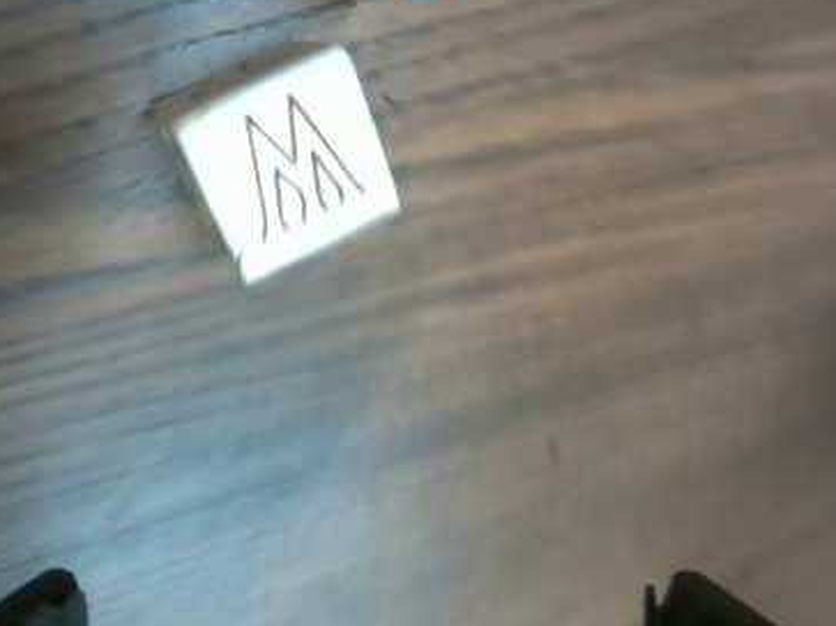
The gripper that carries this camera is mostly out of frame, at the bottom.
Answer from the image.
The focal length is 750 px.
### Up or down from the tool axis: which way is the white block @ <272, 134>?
up

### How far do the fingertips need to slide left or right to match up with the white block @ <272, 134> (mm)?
14 mm left

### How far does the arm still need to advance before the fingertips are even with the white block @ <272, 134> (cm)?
5.6 cm

